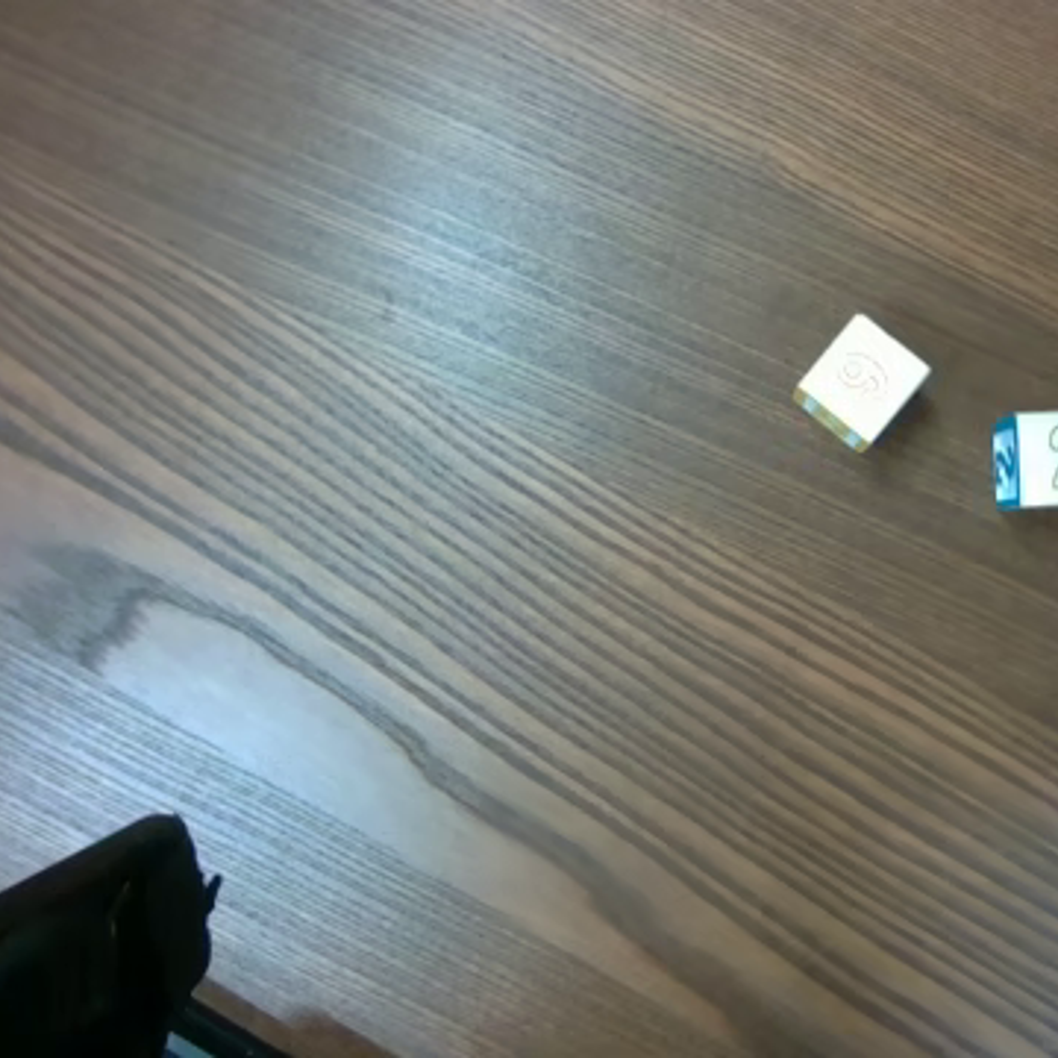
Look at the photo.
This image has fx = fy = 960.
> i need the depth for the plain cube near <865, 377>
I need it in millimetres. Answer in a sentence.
The depth is 296 mm.
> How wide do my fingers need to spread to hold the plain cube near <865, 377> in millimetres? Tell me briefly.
Looks like 28 mm.
